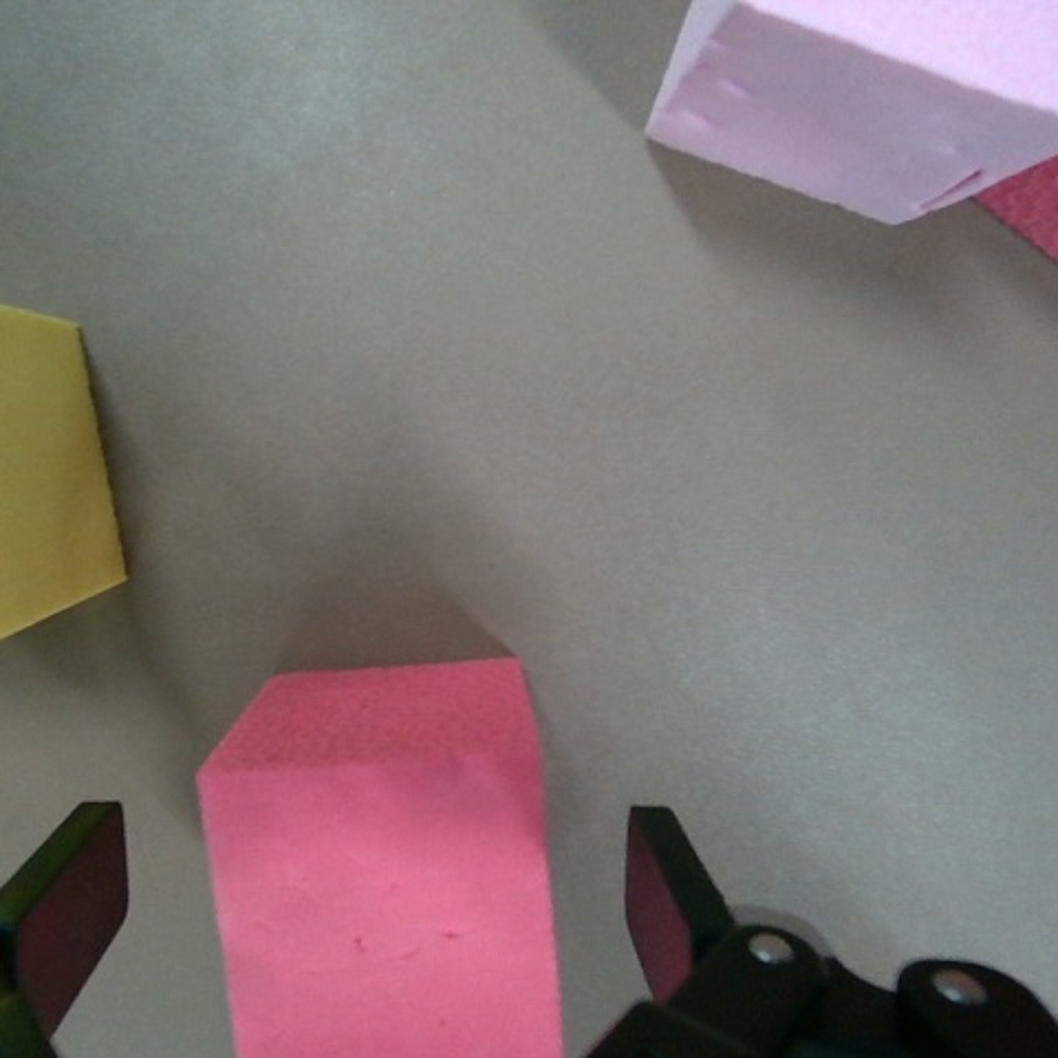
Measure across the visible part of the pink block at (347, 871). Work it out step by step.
Physical span ~ 5.7 cm
Edge pixels: (215, 882), (545, 856)
Span in the image = sqrt((545 - 215)**2 + (882 - 856)**2) = 331 px
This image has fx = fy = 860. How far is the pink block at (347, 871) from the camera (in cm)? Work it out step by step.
Distance = focal length * physical span / span in the image = 860 * 5.7 / 331 = 14.8 cm
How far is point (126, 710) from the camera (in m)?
0.21
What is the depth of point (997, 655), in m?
0.20
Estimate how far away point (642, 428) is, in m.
0.19
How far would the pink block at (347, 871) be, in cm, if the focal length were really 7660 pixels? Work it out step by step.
Distance = focal length * physical span / span in the image = 7660 * 5.7 / 331 = 131.9 cm
